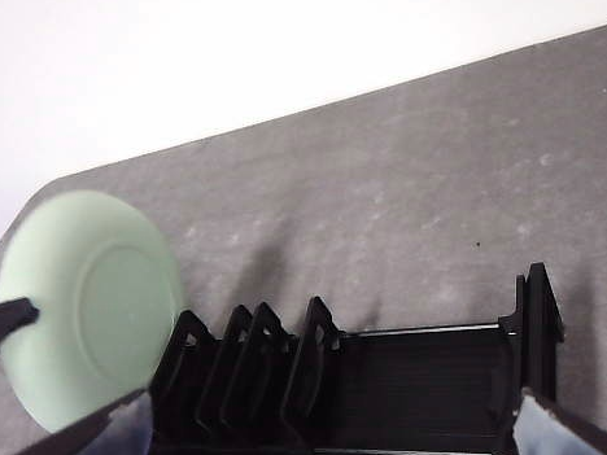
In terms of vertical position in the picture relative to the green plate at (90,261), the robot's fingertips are further down.
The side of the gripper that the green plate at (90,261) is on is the left.
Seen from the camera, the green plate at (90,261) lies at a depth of 42.9 cm.
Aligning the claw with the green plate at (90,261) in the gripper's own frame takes 17.9 cm left and 6.2 cm down.
